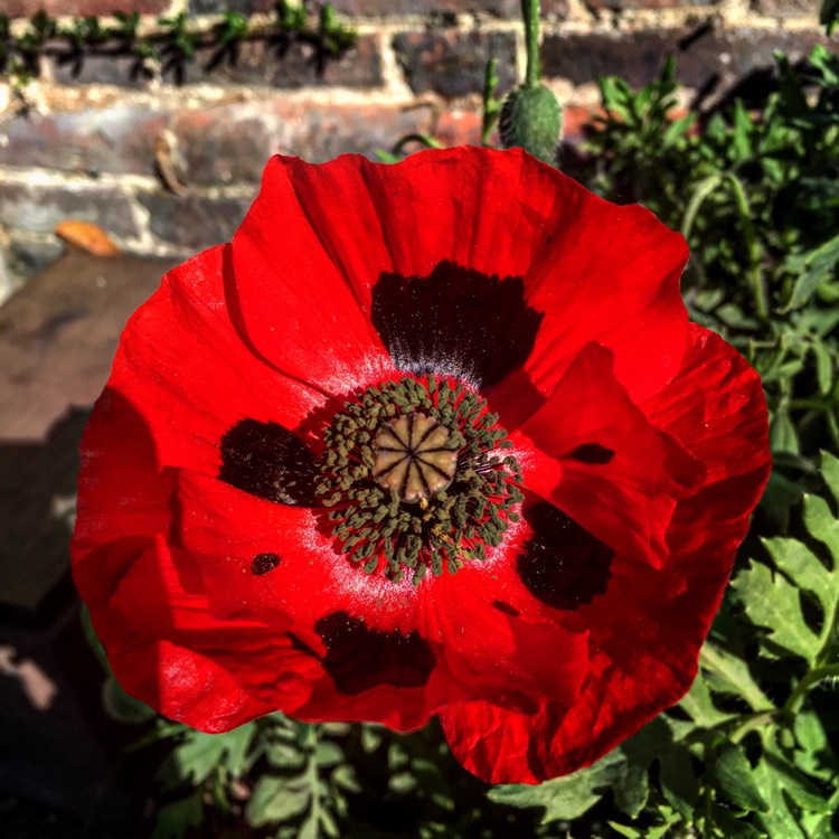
Q: Please determine how far apart the red brick at pixel (687,50) and the weathered brick at pixel (235,66) are. Give it in cm.
A: Roughly 32.7 cm in a straight line.
Q: So how long's the weathered brick at pixel (235,66), in cm?
A: I'd say 23.0 cm.
